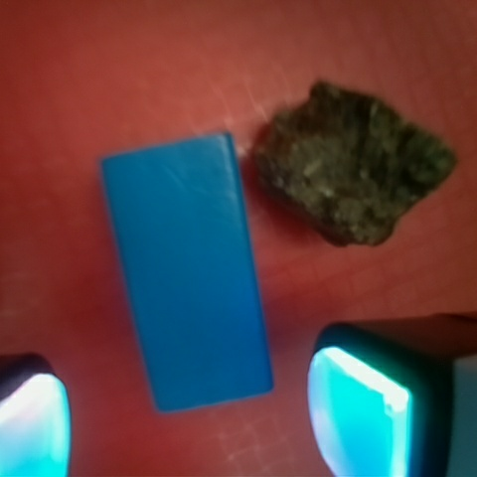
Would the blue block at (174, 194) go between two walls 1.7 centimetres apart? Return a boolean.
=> false
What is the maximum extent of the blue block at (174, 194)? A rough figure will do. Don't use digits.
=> six centimetres
